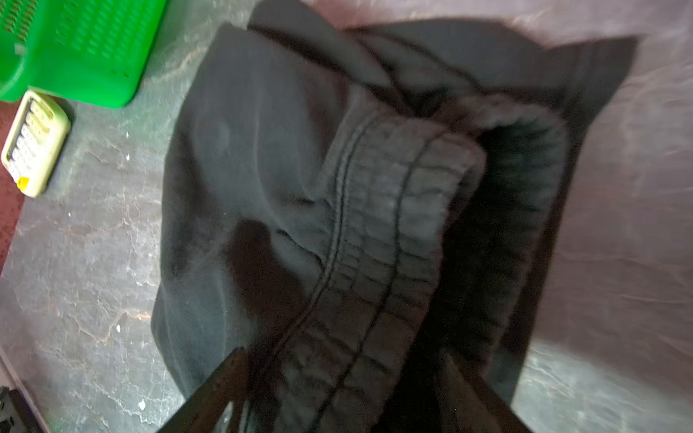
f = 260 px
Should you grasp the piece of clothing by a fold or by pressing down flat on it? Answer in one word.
Fold
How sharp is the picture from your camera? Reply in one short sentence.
The image is somewhat soft and blurry, especially towards the edges.
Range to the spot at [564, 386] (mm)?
134
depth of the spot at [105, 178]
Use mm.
324
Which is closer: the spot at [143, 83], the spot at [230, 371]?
spot at [230, 371]
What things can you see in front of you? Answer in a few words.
Dark garment, green plastic basket, pale remote-like device, grey surface
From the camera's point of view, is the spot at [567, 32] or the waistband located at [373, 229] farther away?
spot at [567, 32]
